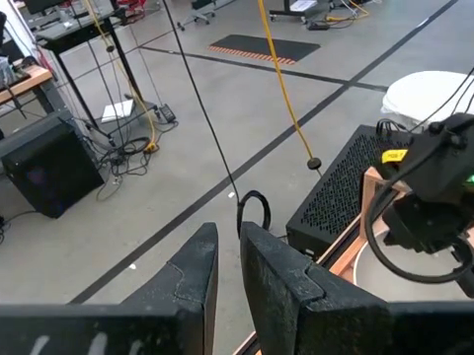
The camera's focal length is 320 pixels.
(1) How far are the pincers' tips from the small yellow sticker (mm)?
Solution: 360 millimeters.
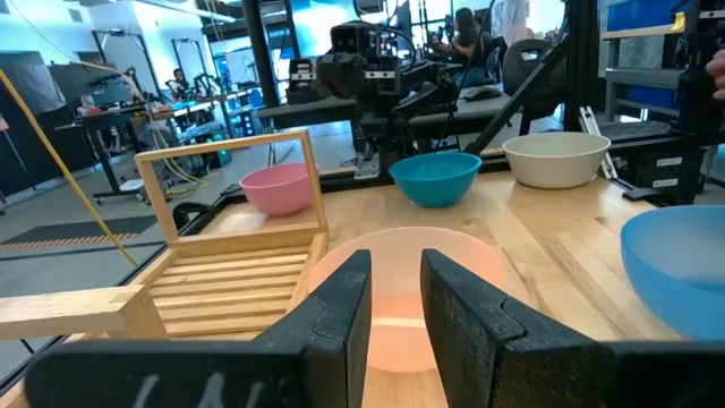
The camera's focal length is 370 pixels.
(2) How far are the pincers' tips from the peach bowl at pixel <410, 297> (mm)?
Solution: 292 millimeters.
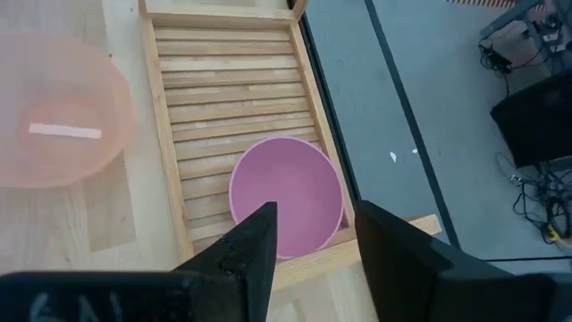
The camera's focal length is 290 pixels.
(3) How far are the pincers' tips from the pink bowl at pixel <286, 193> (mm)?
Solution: 304 millimeters.
